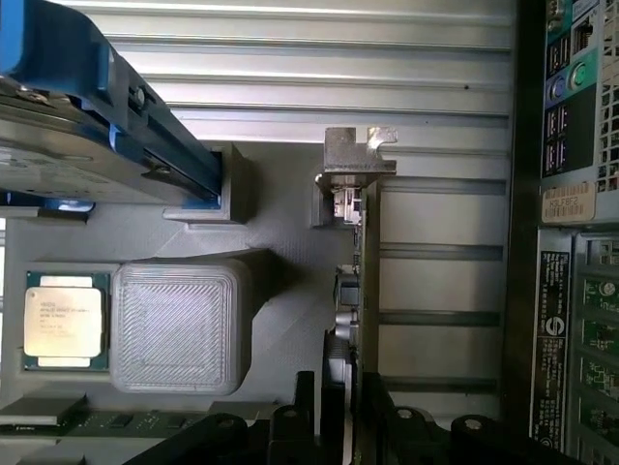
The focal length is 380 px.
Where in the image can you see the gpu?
(368,262)

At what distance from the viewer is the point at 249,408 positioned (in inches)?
8.25

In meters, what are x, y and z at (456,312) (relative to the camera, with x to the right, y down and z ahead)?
(0.088, 0.045, 0.225)

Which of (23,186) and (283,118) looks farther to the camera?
(283,118)

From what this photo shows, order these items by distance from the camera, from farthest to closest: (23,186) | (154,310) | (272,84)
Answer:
(272,84) > (23,186) > (154,310)

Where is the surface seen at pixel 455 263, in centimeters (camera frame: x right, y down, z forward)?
(8.7, 1.5, 22.6)

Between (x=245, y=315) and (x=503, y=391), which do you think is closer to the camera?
(x=245, y=315)

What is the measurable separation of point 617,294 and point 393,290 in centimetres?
10.8

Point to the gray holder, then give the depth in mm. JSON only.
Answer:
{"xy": [280, 232], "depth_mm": 221}

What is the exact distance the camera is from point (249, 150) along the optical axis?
0.735 feet

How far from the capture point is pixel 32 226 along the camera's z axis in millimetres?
219

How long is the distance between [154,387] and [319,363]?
151 mm

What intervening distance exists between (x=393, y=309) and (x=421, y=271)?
0.092ft

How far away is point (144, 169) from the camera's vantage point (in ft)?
0.401

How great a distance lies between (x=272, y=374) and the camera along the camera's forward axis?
8.60 inches

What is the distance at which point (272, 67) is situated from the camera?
9.02 inches

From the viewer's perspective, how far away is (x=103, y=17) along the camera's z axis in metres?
0.230

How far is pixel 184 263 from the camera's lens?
3.20 inches

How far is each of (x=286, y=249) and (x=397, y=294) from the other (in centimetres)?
7.1
